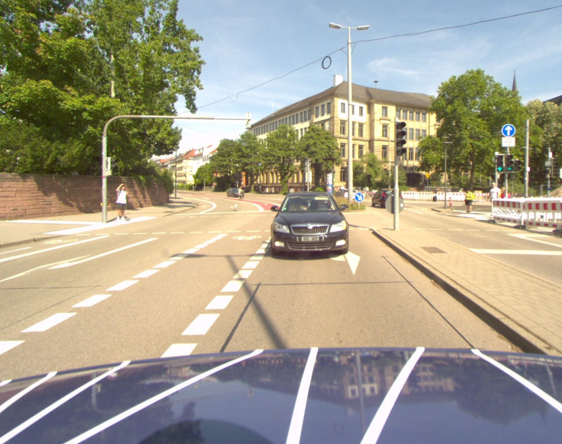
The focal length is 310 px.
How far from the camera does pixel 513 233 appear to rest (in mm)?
10647

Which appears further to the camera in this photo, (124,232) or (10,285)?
(124,232)

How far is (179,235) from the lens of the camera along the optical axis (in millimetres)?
12337

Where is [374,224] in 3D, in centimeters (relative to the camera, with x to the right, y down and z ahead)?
(415, 10, 1338)

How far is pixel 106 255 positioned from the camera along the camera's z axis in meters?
8.98

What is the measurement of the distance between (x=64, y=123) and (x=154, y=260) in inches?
618

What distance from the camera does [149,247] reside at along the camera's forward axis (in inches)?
390

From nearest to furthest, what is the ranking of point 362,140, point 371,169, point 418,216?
point 418,216 → point 371,169 → point 362,140

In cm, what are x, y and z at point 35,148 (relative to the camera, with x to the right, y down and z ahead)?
(-1172, -366, 1639)

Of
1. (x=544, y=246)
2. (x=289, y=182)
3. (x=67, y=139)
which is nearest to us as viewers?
(x=544, y=246)

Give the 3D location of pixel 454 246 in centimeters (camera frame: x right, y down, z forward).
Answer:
(482, 68, 827)

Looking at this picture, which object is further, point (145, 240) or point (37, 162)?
point (37, 162)

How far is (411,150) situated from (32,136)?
64305 millimetres

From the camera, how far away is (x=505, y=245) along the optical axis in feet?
27.6

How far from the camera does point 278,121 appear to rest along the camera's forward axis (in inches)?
3085

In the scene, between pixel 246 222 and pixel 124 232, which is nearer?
pixel 124 232

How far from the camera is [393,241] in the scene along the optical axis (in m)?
8.39

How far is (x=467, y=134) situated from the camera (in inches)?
1675

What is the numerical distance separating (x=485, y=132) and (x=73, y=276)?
51.3 meters

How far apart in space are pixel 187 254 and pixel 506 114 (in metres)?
49.7

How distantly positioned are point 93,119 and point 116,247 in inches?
454

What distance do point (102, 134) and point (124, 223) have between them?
236 inches

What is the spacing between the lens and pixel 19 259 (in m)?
9.12
